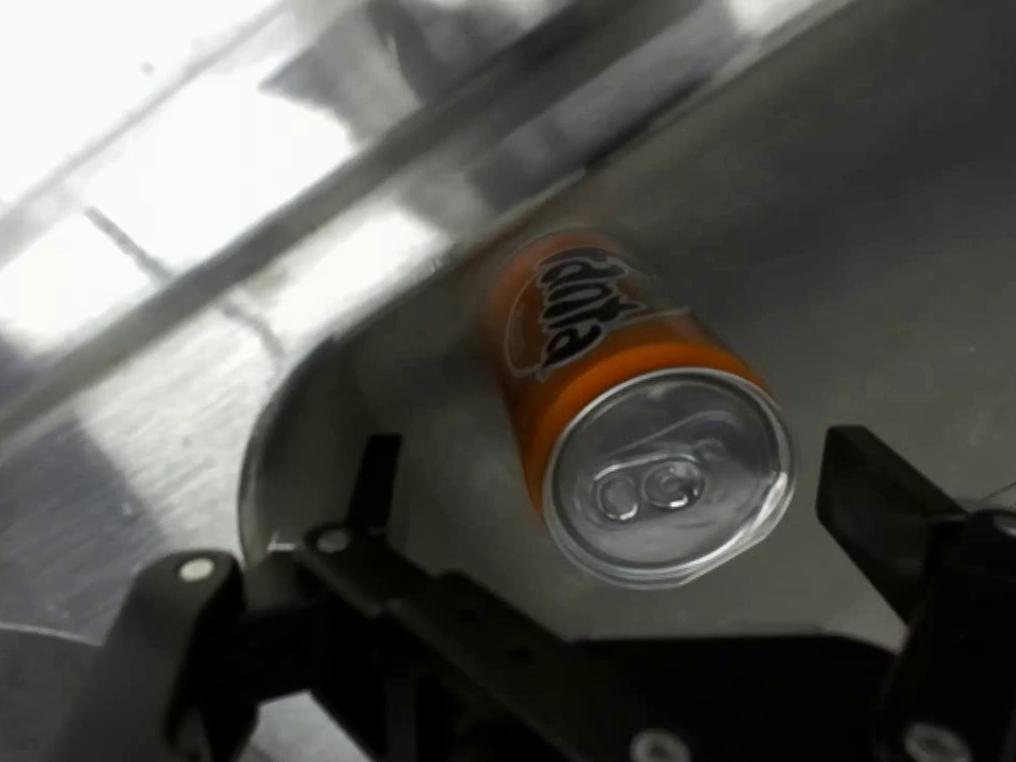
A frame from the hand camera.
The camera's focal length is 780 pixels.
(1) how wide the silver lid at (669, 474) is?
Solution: The silver lid at (669, 474): about 5.2 centimeters.
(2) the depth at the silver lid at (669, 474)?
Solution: Close to 15.9 centimeters.
